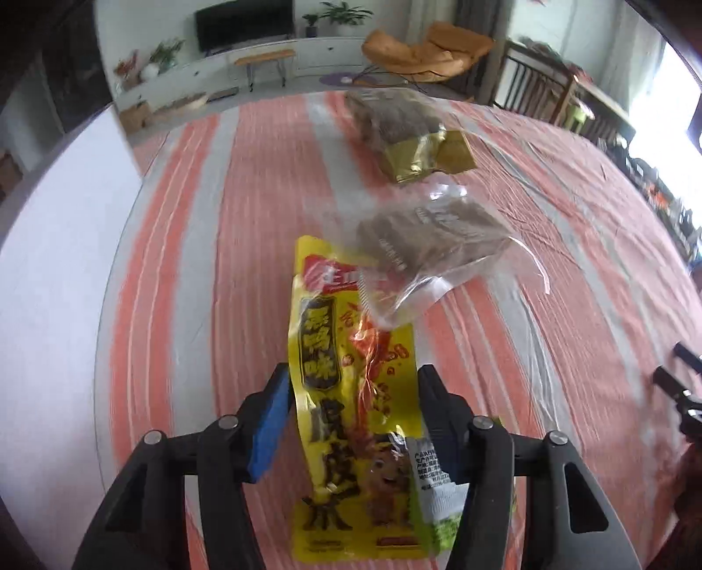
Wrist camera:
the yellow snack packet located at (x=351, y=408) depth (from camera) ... 10 centimetres
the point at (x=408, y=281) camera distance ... 13 centimetres
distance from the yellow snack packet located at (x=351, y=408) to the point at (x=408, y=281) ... 6 centimetres
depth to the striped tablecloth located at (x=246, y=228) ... 16 centimetres
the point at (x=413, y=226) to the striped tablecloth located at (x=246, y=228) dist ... 11 centimetres
